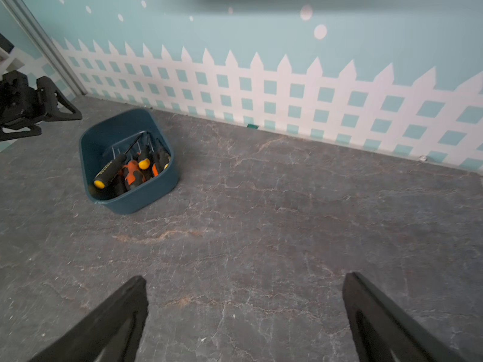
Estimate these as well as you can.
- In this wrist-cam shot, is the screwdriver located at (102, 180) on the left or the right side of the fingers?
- left
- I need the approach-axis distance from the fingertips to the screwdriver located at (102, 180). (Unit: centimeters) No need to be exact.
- approx. 29cm
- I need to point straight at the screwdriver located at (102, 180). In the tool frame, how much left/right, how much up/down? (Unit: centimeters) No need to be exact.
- 28cm left; 10cm down
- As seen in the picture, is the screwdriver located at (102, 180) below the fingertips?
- no
